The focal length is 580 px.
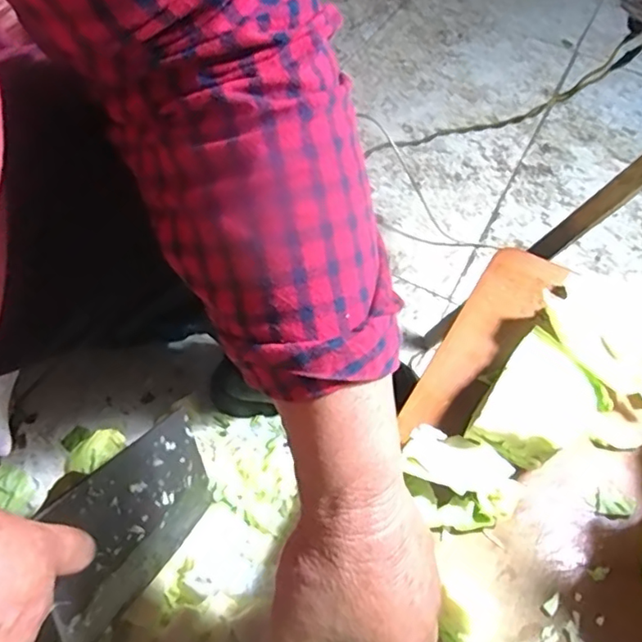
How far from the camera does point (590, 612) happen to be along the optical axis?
13.64 inches

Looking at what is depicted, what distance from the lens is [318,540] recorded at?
255 millimetres

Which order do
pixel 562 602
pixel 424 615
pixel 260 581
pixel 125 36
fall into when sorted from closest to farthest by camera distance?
pixel 125 36 < pixel 424 615 < pixel 562 602 < pixel 260 581

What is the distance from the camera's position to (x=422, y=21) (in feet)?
3.860

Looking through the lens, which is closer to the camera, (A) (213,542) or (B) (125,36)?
(B) (125,36)

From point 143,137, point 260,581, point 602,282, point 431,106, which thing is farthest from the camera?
point 431,106

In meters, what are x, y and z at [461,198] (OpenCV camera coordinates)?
(0.227, -0.198, 0.933)

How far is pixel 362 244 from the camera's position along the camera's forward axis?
24.6cm

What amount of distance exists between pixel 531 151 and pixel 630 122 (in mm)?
222

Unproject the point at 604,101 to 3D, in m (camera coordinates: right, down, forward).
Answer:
(0.538, -0.415, 1.096)

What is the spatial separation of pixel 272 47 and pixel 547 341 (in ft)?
1.004

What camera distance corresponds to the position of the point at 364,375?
242 mm

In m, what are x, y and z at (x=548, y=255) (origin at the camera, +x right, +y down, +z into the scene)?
(0.212, -0.062, 0.540)

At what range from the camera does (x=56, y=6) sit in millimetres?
191

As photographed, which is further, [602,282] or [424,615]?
[602,282]

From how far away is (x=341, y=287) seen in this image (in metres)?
0.241

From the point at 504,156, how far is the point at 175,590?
0.853 metres

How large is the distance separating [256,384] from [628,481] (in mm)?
286

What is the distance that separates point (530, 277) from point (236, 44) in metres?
0.381

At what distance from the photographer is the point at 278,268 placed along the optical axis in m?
0.232

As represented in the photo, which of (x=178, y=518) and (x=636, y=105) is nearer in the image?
(x=178, y=518)

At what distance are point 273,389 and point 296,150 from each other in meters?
0.102

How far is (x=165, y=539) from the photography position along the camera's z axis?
41.5 cm
